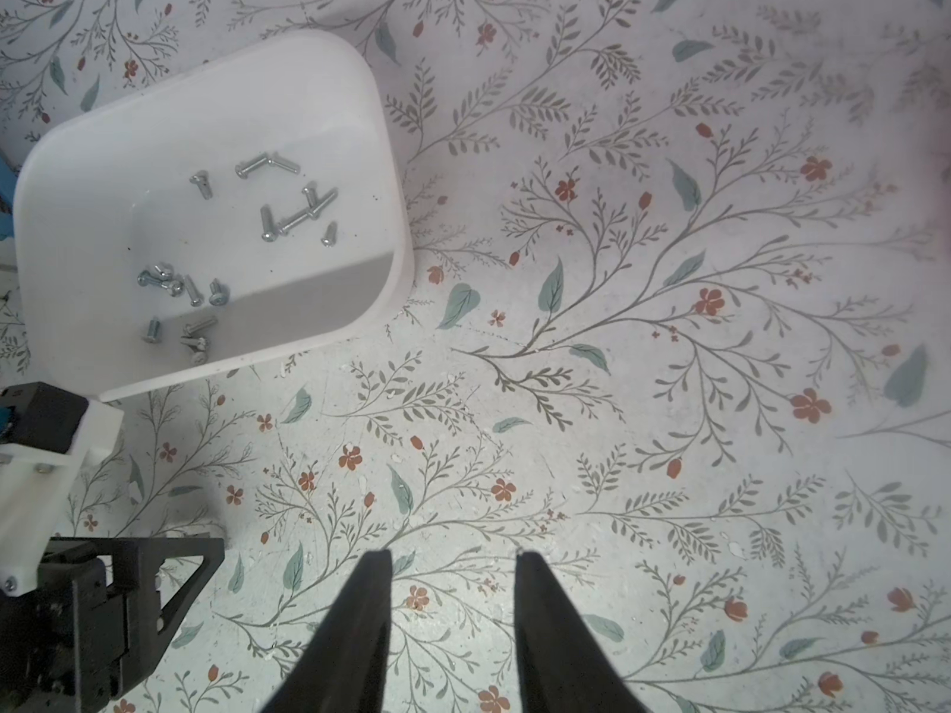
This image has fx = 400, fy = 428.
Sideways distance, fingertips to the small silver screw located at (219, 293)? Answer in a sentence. The left/right gap between the gripper fingers and the small silver screw located at (219, 293) measures 170 millimeters to the left.
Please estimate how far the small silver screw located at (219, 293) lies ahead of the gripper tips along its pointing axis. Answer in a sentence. The fingertips would draw even with the small silver screw located at (219, 293) after a forward move of 213 millimeters.
